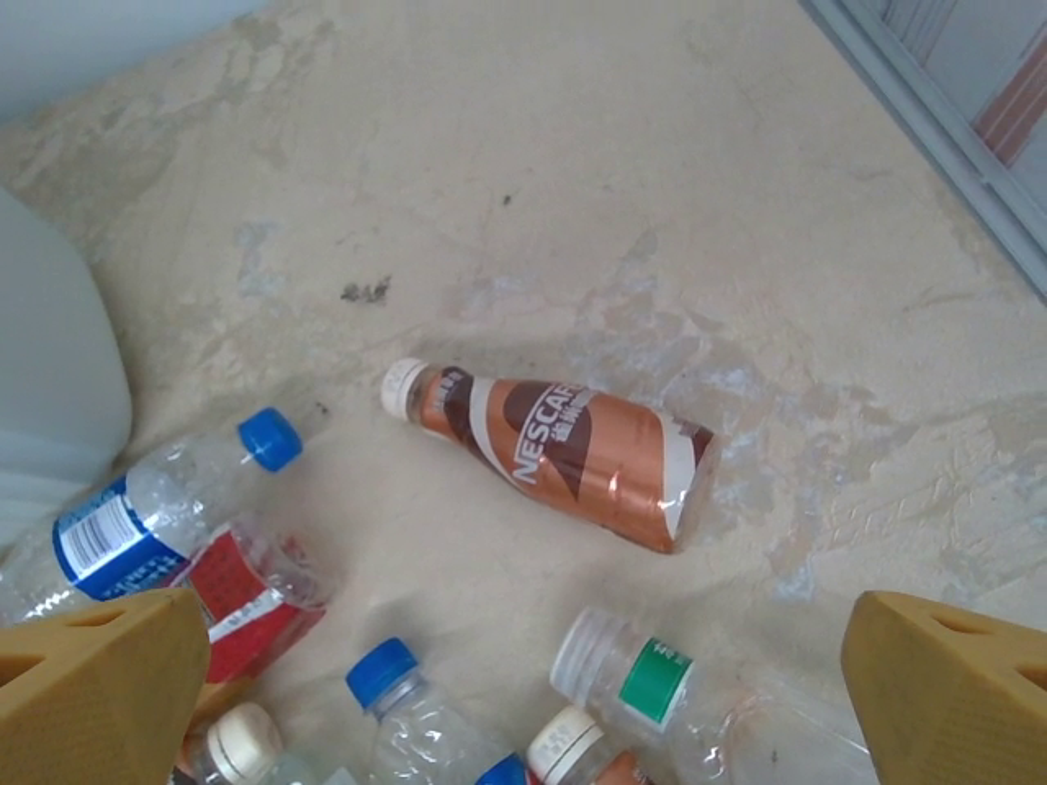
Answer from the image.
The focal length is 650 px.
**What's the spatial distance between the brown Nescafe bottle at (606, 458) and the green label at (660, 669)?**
About 8.6 cm, straight-line.

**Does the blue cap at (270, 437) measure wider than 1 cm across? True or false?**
True

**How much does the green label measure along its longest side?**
About 2.8 cm, I think.

